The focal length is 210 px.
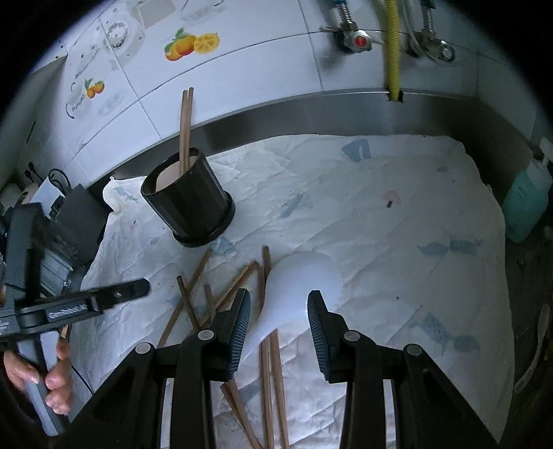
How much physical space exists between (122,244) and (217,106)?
342 mm

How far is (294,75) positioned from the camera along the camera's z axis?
0.871 feet

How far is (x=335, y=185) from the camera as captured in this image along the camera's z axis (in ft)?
0.97

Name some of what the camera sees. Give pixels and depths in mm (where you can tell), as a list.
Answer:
- steel ledge (311, 111): 291 mm
- tiled wall (241, 69): 258 mm
- white patterned cloth (397, 224): 231 mm
- black utensil holder (188, 196): 244 mm
- teal bottle (526, 204)
- white spoon (297, 289): 203 mm

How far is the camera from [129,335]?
0.769ft

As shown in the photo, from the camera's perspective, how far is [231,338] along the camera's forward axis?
0.08 metres

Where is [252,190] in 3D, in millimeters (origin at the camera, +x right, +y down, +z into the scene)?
(-42, -78, 343)

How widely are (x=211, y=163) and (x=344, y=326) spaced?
38.1 centimetres

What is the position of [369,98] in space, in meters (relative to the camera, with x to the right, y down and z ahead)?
(0.145, -0.221, 0.258)

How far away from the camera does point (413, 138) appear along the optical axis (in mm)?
275

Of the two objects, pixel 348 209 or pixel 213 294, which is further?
pixel 348 209

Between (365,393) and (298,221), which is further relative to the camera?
(298,221)

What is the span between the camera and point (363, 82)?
0.26m

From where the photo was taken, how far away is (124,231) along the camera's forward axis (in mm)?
396

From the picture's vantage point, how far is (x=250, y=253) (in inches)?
10.57

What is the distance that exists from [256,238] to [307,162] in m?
0.15

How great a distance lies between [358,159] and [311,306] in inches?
10.91

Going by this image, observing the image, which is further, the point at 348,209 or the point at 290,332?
the point at 348,209
